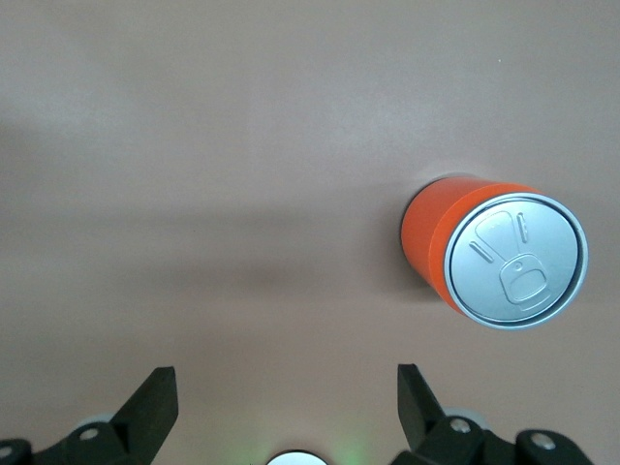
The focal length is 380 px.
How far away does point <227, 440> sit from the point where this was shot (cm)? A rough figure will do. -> Point <227, 440> sits 72 cm from the camera.
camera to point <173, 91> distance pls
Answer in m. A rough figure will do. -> The distance from the camera to point <173, 91> is 0.59 m.
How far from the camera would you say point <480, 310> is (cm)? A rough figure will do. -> In this image, the depth of point <480, 310> is roughly 45 cm.
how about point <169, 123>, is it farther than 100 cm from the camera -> No
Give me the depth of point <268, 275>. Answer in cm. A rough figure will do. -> The z-distance from the camera to point <268, 275> is 65 cm.
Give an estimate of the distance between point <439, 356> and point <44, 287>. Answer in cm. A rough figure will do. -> Point <44, 287> lies at a distance from point <439, 356> of about 72 cm.
